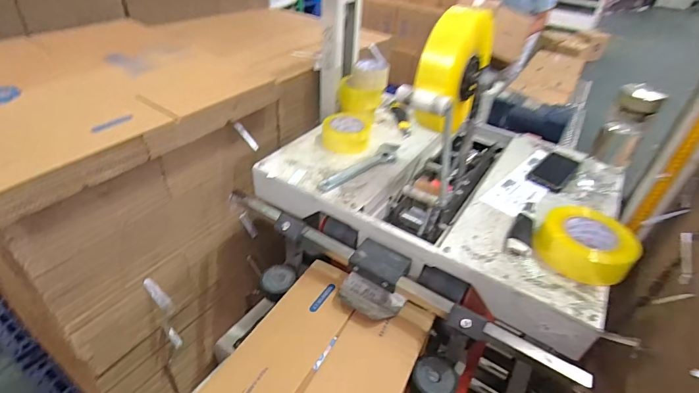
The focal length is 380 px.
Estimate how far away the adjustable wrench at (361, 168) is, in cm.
80.8
